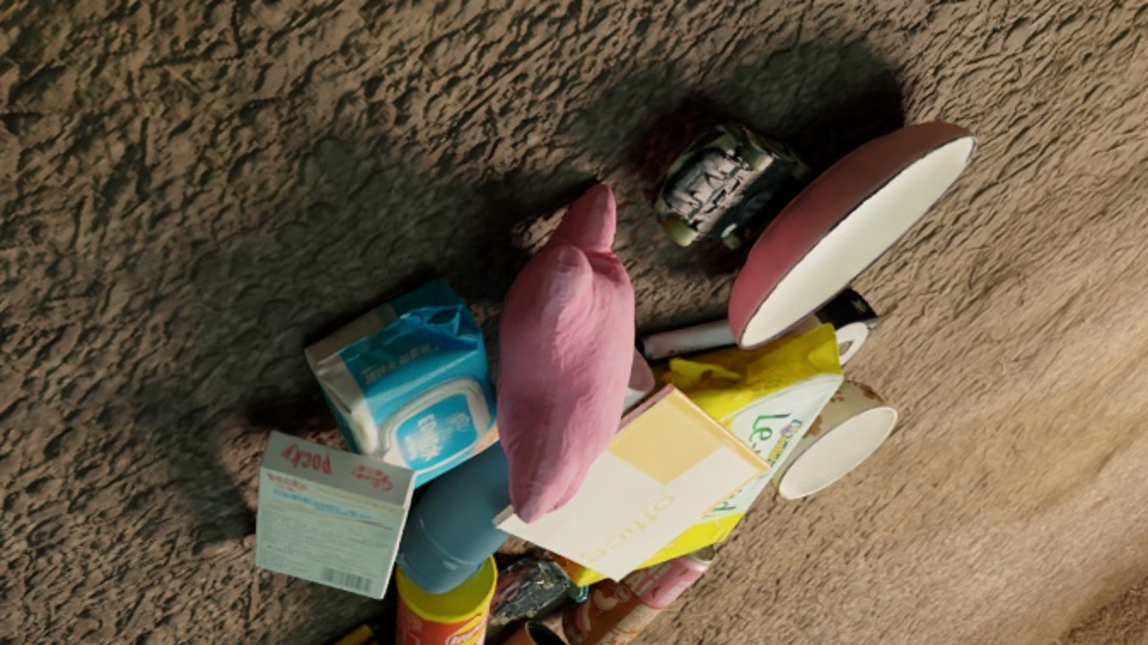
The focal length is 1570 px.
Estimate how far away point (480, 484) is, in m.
0.990
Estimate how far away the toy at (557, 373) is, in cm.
87.8
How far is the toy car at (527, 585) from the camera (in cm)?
125.3
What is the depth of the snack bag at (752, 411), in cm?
114.9
